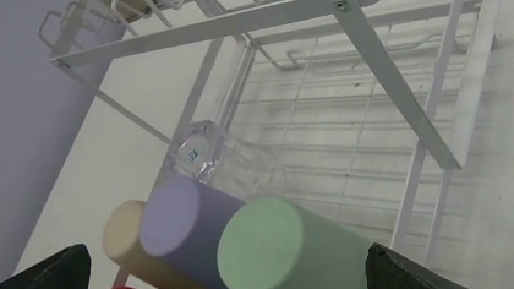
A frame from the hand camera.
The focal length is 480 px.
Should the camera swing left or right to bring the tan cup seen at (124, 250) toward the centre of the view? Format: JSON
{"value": "left"}
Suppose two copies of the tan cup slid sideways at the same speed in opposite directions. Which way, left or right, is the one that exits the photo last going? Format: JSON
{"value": "right"}
